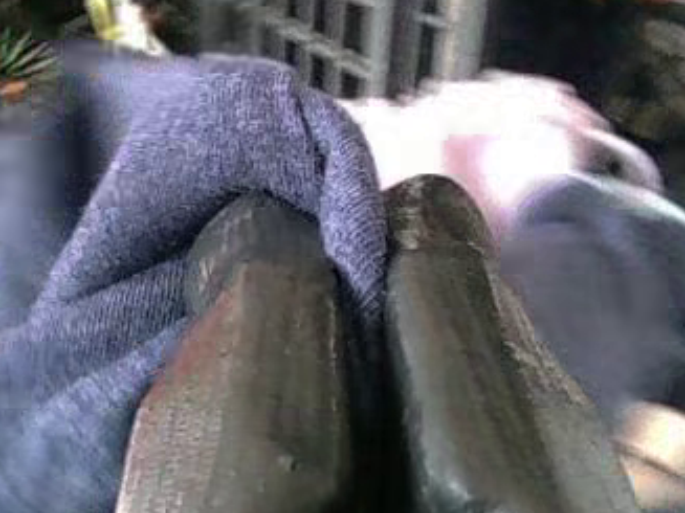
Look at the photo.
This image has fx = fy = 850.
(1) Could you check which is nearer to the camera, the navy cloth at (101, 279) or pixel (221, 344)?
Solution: pixel (221, 344)
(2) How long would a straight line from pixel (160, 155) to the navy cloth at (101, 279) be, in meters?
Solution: 0.016 m
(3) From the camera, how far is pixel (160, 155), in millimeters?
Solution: 98 mm
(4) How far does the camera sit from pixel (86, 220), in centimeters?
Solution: 10.0 cm
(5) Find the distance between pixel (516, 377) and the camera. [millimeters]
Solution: 66 mm
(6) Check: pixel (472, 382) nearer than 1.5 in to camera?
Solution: no
